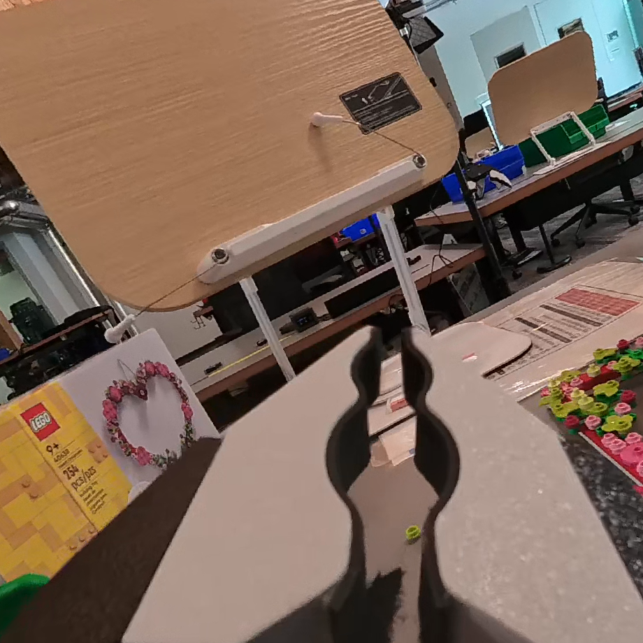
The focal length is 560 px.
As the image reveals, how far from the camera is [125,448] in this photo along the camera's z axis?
430mm

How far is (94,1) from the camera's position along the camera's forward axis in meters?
0.47

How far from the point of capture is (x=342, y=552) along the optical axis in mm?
72

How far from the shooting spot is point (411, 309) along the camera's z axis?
1.781ft

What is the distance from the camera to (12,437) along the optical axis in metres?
0.35

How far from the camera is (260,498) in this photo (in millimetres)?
83

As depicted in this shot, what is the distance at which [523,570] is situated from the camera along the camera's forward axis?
6.7 cm

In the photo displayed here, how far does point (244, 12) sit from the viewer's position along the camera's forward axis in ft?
1.66
